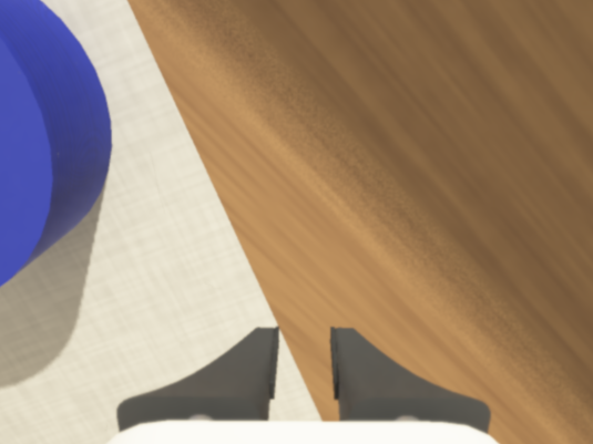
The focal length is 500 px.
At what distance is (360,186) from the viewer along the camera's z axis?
7.67 inches

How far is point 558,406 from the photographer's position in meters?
0.23

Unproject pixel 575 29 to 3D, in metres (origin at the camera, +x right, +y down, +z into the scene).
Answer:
(0.099, -0.068, 0.175)

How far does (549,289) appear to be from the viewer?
0.21m

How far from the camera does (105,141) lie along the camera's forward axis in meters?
0.18

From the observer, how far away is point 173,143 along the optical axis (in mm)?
190

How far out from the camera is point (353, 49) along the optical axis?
7.01 inches

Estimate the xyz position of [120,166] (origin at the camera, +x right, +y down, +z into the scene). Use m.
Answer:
(-0.067, -0.021, 0.193)

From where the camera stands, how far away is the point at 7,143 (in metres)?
0.14

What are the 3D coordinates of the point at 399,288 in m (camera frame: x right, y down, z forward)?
(0.044, 0.028, 0.210)

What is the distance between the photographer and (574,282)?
0.683 feet

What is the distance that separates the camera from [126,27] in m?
0.18
